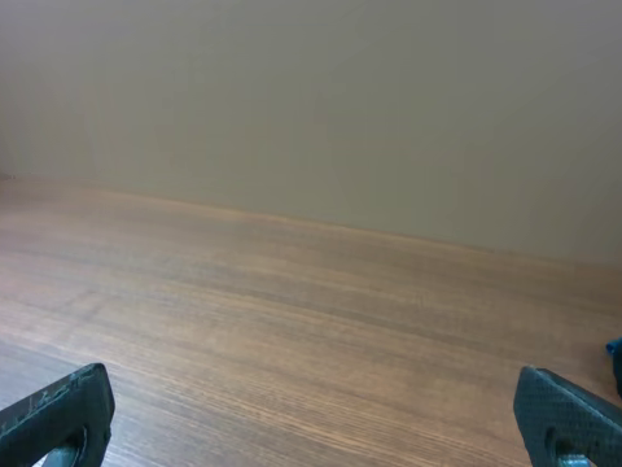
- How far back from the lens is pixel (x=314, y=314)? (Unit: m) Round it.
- 0.45m.
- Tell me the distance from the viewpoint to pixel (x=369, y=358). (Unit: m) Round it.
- 0.38m.
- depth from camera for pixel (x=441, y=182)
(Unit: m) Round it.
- 0.57m.
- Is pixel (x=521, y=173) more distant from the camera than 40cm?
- Yes.
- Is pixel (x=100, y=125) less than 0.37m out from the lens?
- No.
